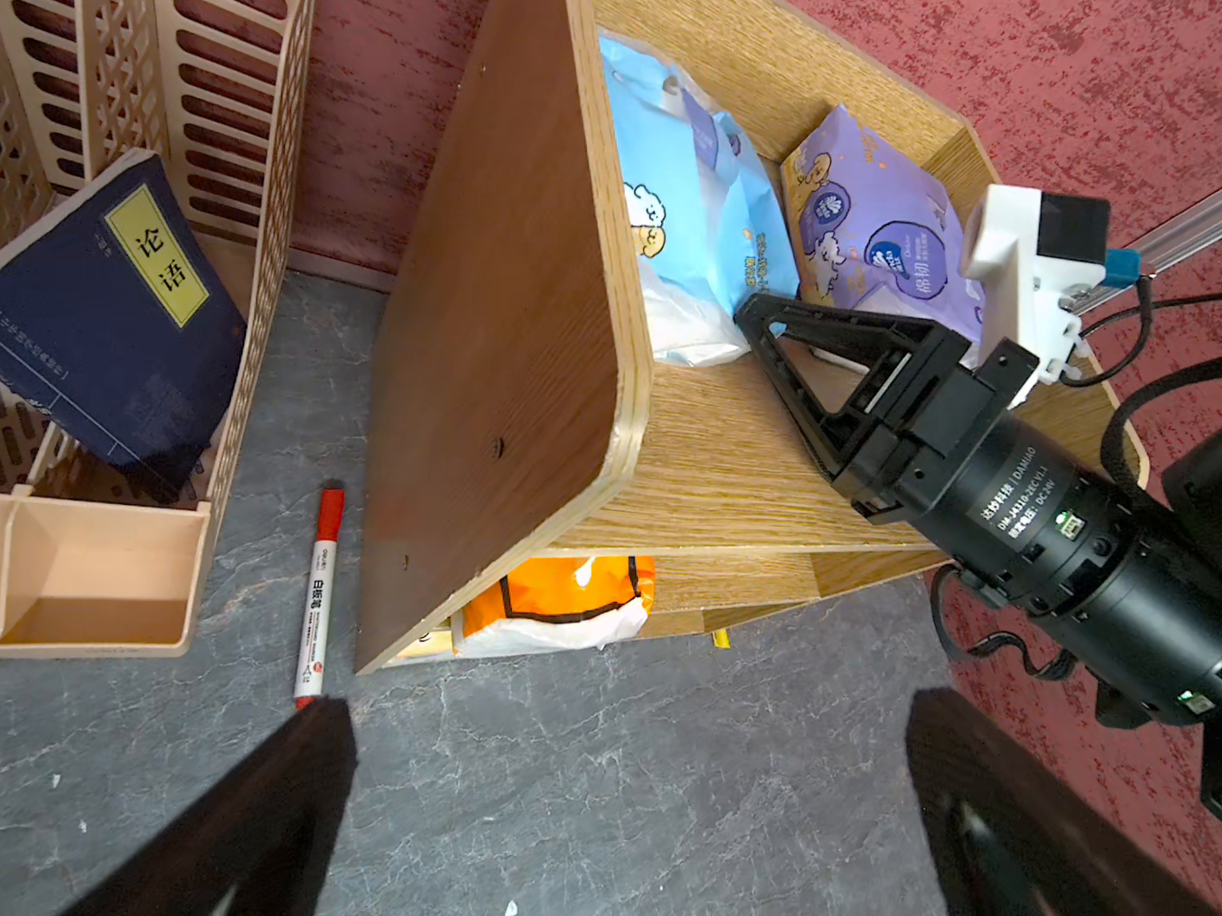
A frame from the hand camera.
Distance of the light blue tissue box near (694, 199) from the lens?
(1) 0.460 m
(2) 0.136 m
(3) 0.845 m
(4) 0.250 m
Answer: (4) 0.250 m
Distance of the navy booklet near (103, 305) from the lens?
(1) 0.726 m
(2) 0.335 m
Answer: (2) 0.335 m
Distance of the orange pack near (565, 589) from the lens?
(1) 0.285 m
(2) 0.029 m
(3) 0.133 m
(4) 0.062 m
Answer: (1) 0.285 m
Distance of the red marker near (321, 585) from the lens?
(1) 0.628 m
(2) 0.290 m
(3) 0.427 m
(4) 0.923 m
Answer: (3) 0.427 m
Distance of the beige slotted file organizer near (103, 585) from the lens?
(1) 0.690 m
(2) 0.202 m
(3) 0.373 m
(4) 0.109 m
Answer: (3) 0.373 m
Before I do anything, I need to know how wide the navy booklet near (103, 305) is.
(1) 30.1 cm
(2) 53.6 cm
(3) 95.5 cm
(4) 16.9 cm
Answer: (4) 16.9 cm
